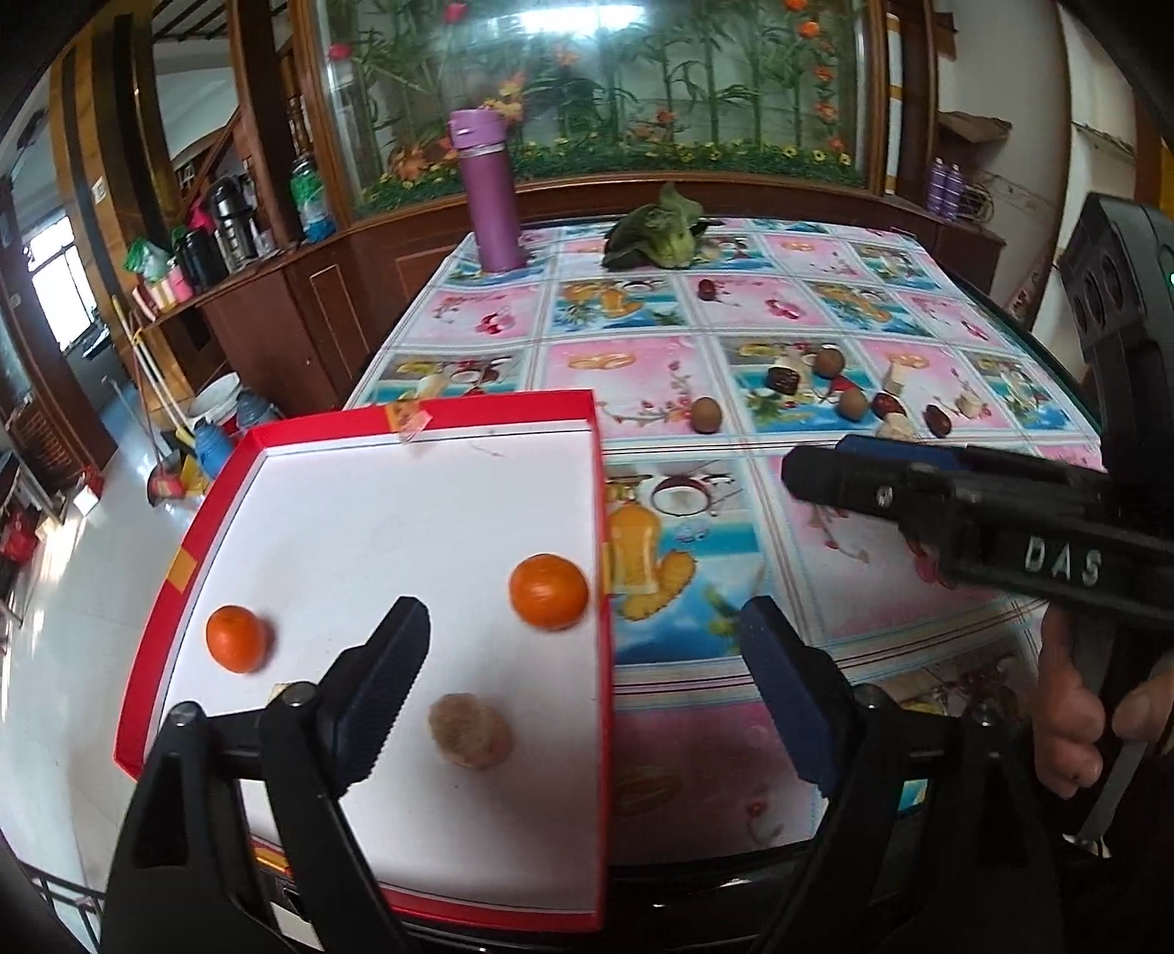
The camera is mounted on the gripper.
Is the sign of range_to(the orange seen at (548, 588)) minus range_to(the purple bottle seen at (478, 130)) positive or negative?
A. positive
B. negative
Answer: B
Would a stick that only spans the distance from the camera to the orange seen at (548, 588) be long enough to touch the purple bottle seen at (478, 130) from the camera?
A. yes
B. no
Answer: B
